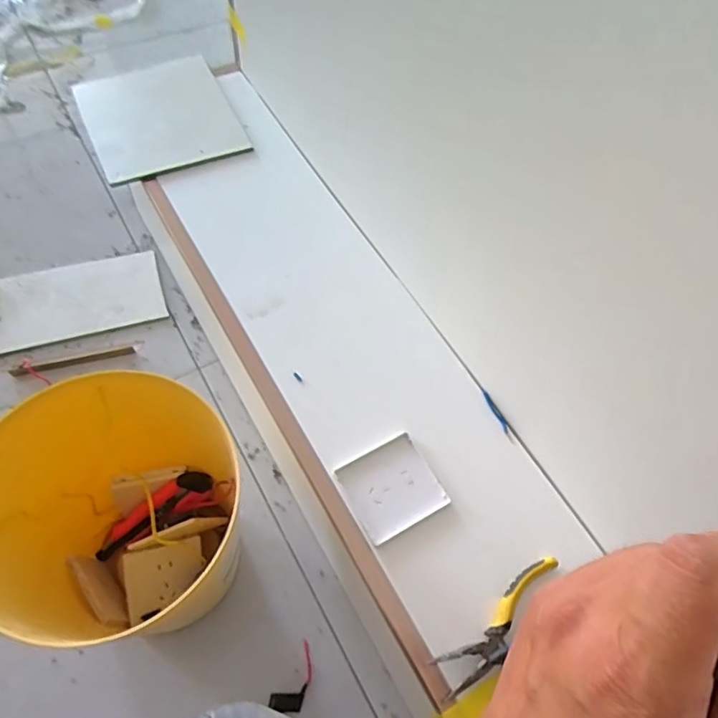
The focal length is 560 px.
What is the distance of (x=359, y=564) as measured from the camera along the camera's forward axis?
0.54m

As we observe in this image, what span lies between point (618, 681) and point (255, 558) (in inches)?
23.64

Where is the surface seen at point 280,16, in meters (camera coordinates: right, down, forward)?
(-0.102, -0.444, 0.726)

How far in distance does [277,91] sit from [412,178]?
0.724 ft

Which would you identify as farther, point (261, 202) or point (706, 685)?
point (261, 202)

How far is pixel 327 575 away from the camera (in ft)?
2.32

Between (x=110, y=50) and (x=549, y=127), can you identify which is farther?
(x=110, y=50)

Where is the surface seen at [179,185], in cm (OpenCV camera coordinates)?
(-23.8, -23.0, 74.4)

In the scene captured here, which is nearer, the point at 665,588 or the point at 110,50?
the point at 665,588

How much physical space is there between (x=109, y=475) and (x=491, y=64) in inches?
27.93

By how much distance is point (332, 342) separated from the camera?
2.130 feet

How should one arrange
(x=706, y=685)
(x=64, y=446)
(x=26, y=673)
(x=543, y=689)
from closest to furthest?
(x=706, y=685) → (x=543, y=689) → (x=64, y=446) → (x=26, y=673)

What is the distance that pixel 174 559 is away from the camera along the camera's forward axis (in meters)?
0.65

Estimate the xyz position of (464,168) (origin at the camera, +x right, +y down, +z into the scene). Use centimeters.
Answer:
(15.0, -27.0, 79.6)

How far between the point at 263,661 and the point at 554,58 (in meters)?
0.84

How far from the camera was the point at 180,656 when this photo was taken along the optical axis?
65.2cm

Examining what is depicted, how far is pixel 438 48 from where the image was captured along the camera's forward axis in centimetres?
74.1

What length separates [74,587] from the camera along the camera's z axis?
0.59 meters

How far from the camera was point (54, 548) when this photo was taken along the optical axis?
0.60 metres

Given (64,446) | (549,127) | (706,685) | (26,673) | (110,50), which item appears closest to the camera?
(706,685)

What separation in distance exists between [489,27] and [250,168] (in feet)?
1.20

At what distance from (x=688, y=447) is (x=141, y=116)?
78.5 cm

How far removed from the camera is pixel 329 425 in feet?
1.96
